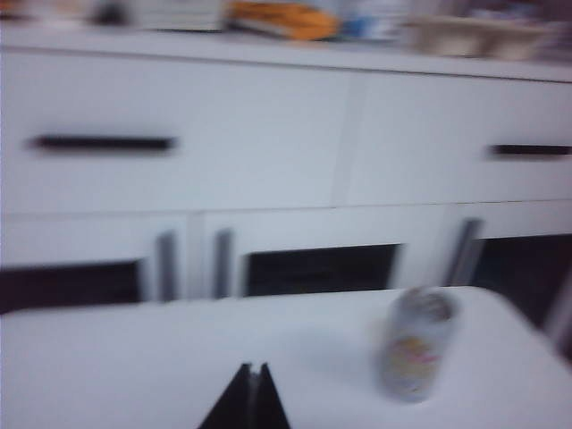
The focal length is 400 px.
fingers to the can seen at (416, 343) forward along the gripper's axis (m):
0.23
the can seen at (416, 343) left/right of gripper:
right
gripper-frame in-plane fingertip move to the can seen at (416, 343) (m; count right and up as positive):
0.13, -0.23
